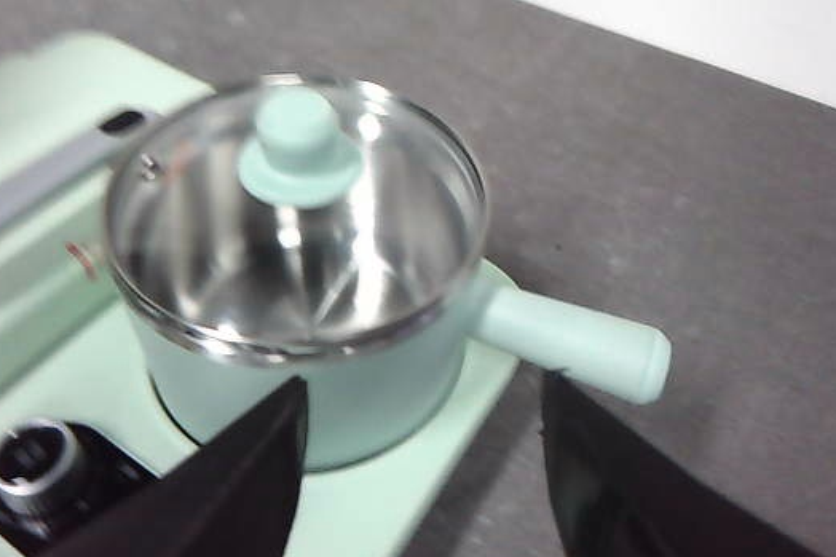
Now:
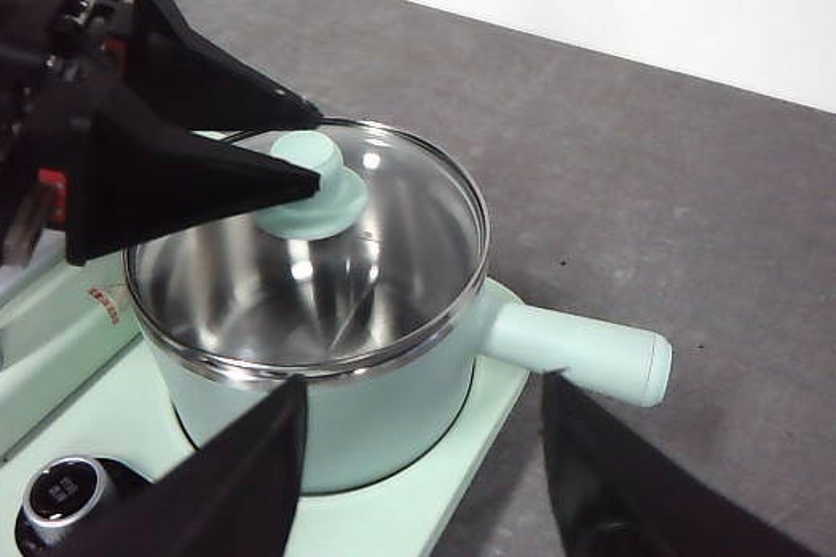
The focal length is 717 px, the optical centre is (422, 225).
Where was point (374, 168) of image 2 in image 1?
[371, 136]
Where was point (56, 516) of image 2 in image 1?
[19, 479]
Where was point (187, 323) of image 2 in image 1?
[166, 287]
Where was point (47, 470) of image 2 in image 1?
[12, 431]
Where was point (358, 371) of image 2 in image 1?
[345, 350]
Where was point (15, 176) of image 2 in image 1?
moved
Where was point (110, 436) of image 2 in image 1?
[81, 399]
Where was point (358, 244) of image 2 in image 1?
[349, 215]
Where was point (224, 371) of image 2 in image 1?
[203, 342]
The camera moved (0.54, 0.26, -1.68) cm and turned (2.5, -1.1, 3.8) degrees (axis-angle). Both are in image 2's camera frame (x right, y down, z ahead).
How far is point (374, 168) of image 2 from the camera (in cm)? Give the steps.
Same point in image 1: (371, 136)
Lens distortion: small
Without the rotation = (371, 136) rotated by (-2.5, 1.1, -3.8) degrees = (380, 171)
Parallax in x = 380 − 374 = 6 px, too small to triangulate
Depth ≈ 35.4 cm
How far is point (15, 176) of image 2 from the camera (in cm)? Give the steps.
Same point in image 1: it moved, so can't triangulate
Depth ≈ 22.5 cm
